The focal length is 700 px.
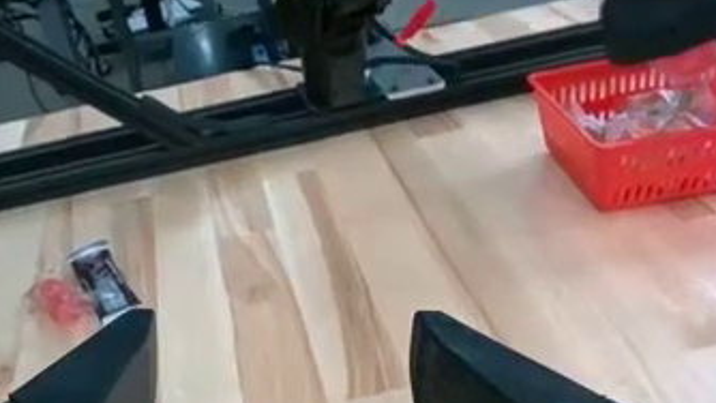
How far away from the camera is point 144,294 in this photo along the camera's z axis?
0.44 m

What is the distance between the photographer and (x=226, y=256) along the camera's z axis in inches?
18.58

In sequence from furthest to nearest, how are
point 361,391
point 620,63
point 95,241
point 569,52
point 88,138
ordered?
1. point 569,52
2. point 88,138
3. point 95,241
4. point 620,63
5. point 361,391

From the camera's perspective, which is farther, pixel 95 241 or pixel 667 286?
pixel 95 241

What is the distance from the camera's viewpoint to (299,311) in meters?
0.42

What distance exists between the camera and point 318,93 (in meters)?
0.60

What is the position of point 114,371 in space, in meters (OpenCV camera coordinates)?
(-0.029, 0.020, 0.078)

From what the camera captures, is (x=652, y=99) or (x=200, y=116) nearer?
(x=652, y=99)

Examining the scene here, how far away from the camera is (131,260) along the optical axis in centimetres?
47.6

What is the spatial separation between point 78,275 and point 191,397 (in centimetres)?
14.6

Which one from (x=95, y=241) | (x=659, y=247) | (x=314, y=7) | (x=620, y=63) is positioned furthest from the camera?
(x=314, y=7)

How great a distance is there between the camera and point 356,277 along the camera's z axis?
44.1 centimetres

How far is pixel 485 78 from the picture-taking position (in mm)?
625

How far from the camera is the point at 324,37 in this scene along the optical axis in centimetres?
56.2

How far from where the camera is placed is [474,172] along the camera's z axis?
534mm

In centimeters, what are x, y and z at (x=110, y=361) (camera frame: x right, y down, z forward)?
(-3.0, 2.0, 8.2)

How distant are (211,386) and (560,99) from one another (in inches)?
12.74

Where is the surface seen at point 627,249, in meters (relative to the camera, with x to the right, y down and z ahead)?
(0.156, 0.029, 0.445)

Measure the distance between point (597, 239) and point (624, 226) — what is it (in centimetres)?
2.2

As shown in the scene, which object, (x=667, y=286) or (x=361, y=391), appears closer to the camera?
(x=361, y=391)

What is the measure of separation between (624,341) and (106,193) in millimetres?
395

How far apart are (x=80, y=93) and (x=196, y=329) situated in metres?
0.23

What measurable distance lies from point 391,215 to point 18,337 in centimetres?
26.2
